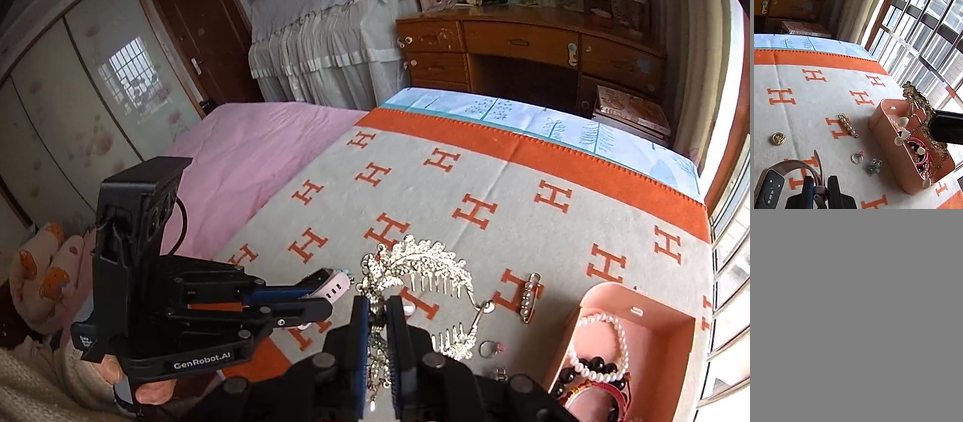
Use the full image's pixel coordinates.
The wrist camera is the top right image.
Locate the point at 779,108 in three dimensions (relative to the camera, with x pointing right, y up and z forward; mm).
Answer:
(-129, -5, 268)

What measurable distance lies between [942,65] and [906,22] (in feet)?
1.129

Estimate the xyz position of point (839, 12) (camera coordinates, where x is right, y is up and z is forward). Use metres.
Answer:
(-0.079, 0.540, 0.921)

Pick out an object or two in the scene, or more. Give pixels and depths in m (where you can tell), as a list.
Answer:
- pink tray [877, 118]: 0.309 m
- round gold brooch [778, 138]: 0.223 m
- barred window [960, 30]
- pearl bar brooch [847, 124]: 0.301 m
- pink-strapped smartwatch [772, 192]: 0.111 m

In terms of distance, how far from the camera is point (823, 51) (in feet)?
1.621

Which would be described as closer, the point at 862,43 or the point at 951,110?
the point at 951,110

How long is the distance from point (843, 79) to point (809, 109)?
145mm

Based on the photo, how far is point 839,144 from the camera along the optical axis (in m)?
0.268

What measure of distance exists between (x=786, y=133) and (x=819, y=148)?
0.055 m

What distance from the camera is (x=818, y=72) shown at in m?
0.394

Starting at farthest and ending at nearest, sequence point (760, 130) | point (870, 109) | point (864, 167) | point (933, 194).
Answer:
point (870, 109)
point (933, 194)
point (864, 167)
point (760, 130)

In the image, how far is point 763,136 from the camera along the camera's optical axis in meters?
0.219

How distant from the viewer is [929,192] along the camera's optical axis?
280 millimetres

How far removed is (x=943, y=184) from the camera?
12.30 inches

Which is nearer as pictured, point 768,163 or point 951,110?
point 768,163

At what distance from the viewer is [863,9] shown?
0.722 metres

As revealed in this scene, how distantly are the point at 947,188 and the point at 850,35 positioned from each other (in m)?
0.746

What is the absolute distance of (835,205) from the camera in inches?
3.13
